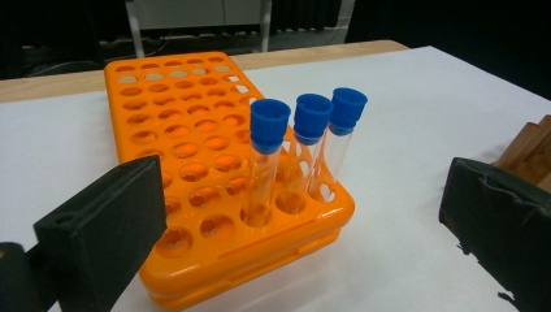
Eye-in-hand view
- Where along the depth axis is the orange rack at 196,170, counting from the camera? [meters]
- 0.184 m.
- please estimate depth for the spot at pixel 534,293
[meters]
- 0.060 m.
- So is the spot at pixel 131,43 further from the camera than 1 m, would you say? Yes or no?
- Yes.
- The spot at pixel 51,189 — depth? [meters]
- 0.214 m.
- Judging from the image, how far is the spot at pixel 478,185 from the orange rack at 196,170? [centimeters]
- 15.3 cm.
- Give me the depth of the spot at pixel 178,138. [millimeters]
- 202 mm.
